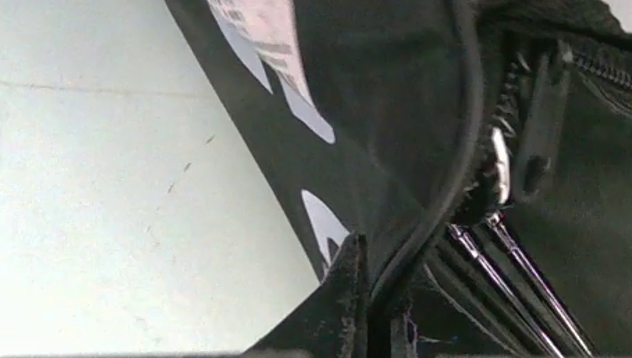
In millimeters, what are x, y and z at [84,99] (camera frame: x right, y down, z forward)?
(-94, -33, 260)

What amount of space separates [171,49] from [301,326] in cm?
20.7

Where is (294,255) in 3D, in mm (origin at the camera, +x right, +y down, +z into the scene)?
(-9, 35, 279)

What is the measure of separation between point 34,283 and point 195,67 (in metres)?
0.11

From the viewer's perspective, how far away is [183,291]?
0.27 meters

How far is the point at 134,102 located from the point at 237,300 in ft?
0.32

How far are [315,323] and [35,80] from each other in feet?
0.69

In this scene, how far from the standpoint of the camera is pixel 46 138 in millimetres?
255

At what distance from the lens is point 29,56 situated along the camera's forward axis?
25.6 cm

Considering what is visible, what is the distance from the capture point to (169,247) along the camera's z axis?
26.5 centimetres

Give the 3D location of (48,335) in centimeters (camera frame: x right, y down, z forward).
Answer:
(-10.4, 6.1, 25.0)

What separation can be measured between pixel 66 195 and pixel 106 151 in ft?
0.08

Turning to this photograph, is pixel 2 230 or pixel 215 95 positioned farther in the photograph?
pixel 215 95

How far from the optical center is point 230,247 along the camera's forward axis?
27.2cm

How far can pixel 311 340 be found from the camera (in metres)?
0.08

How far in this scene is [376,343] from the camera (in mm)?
85

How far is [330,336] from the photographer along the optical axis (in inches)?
3.32

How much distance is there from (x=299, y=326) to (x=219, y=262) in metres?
0.18

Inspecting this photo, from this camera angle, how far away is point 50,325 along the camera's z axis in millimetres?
250
